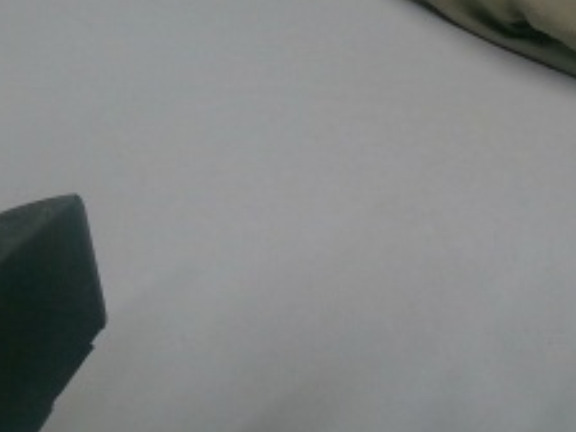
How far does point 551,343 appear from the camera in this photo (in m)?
0.132

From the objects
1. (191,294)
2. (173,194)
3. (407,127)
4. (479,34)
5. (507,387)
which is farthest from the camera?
(479,34)

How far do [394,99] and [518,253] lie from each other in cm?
7.9

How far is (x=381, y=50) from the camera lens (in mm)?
228

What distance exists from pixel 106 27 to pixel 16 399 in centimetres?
19.6

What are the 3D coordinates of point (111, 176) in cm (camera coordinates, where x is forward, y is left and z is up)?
(17.5, 5.2, 1.2)

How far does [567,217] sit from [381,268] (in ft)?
0.205

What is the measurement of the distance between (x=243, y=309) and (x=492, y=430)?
0.066 metres

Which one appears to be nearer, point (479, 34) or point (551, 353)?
point (551, 353)

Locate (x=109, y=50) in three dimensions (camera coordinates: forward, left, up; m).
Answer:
(0.224, 0.067, 0.062)

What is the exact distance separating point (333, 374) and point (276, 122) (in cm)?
9.6

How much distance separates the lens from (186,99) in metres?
0.203

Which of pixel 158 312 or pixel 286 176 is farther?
pixel 286 176

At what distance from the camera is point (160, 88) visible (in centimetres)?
20.6

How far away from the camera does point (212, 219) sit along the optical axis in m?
0.162

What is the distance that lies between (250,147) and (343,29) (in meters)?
0.086

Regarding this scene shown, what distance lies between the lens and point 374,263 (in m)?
0.151

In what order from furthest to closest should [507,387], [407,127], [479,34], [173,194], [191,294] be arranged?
1. [479,34]
2. [407,127]
3. [173,194]
4. [191,294]
5. [507,387]

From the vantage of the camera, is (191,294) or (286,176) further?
(286,176)

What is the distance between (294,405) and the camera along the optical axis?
0.404 feet

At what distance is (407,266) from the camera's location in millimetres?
150

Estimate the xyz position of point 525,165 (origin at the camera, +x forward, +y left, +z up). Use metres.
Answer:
(0.179, -0.079, 0.017)

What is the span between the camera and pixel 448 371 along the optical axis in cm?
12.7
